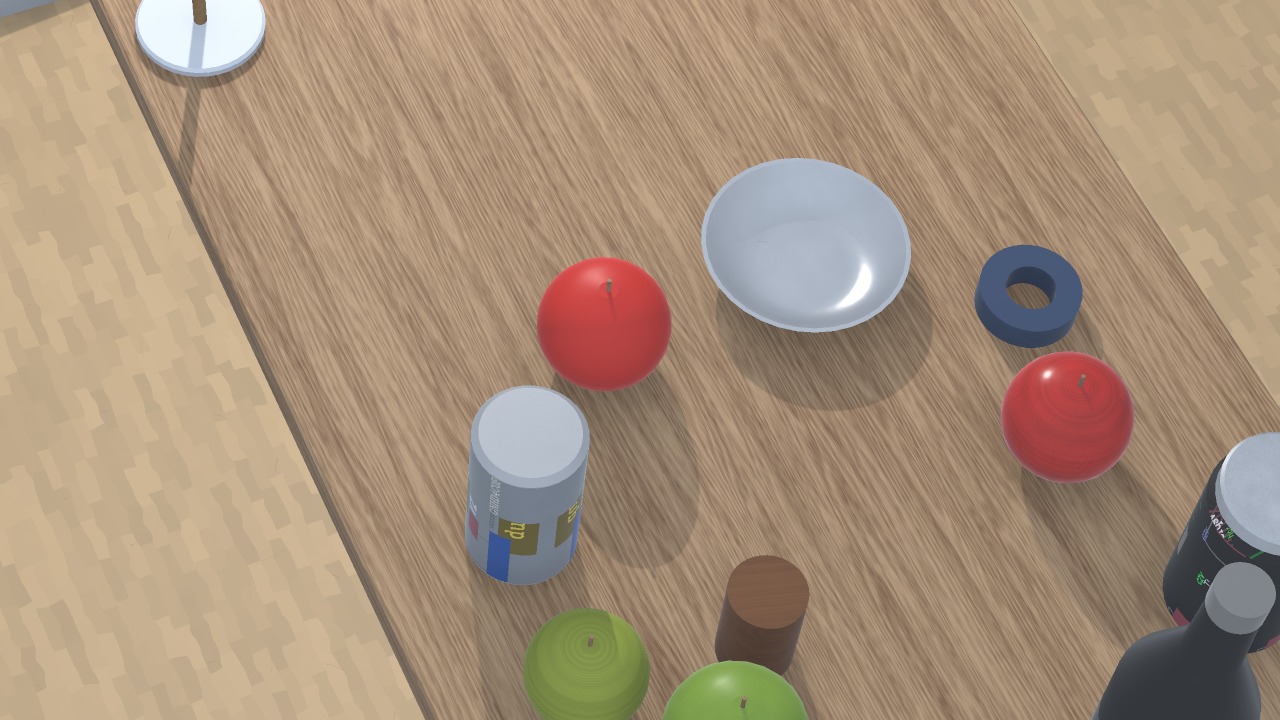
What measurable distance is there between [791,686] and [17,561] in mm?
1291

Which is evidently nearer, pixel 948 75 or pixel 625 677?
pixel 625 677

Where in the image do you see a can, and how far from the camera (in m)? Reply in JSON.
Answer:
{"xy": [525, 484], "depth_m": 1.599}

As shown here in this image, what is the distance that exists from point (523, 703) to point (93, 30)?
5.201 feet

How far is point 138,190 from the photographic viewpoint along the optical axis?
2.959 meters

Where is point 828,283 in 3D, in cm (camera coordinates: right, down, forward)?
(11.8, -4.8, 182.6)

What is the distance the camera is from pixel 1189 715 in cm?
145.1

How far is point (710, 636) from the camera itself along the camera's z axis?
1693 mm

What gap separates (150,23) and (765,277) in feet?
1.419

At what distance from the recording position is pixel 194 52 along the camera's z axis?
1878 mm

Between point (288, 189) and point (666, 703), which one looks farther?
point (288, 189)

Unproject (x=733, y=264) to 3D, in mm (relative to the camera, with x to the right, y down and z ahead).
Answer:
(58, -60, 1824)

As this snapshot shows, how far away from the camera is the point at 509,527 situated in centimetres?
164.0

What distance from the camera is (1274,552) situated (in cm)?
161.0

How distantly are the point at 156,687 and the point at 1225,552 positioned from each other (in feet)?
4.282

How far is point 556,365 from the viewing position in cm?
174.2

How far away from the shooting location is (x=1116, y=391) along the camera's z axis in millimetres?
1724
